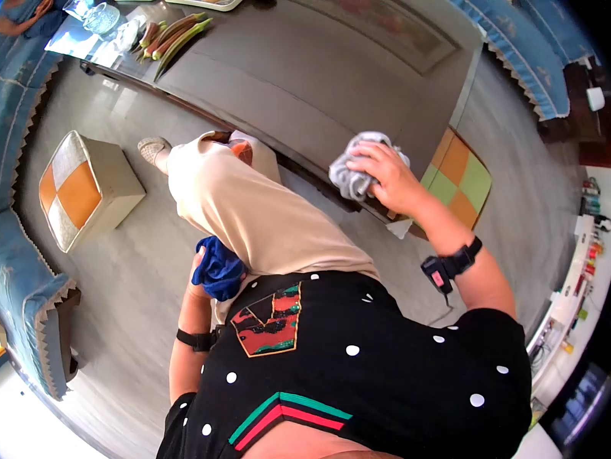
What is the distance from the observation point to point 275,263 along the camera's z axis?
38.6 centimetres

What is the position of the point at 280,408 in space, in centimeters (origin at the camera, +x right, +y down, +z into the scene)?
(-1.6, 14.8, 15.2)

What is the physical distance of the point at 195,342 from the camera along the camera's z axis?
0.36 m

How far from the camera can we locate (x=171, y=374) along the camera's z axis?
314 mm

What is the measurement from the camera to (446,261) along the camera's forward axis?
33.4 cm

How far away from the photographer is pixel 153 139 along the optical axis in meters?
0.60

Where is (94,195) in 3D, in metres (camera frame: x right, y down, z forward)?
(-0.650, -0.110, 0.508)

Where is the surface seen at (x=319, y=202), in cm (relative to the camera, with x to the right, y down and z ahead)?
(5.5, -10.4, 89.6)

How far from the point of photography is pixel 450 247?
322 millimetres

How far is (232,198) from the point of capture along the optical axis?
306 millimetres

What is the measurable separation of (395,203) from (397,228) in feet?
0.36

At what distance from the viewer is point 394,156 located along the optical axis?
1.195ft

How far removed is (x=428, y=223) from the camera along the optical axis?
1.093 ft

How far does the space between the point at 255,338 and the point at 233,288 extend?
0.540 ft
